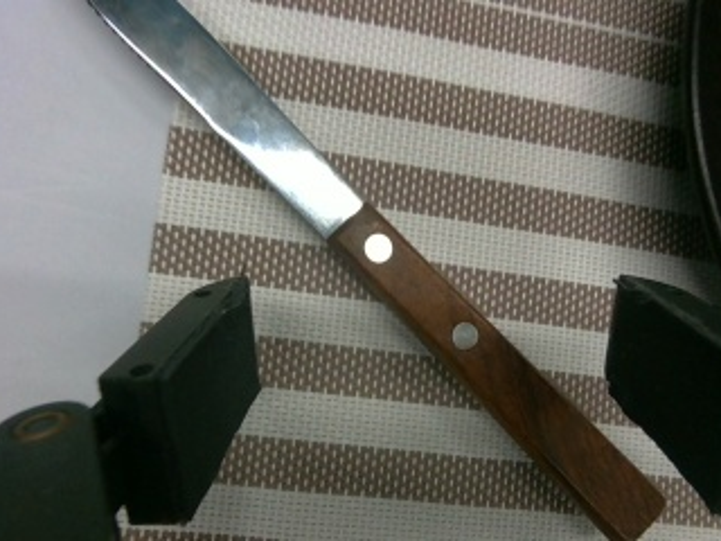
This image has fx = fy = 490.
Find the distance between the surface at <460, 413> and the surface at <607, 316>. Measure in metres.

0.046

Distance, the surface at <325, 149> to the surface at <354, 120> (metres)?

0.010

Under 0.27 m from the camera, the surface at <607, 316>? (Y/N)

Y

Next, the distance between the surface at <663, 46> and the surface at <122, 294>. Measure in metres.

0.154

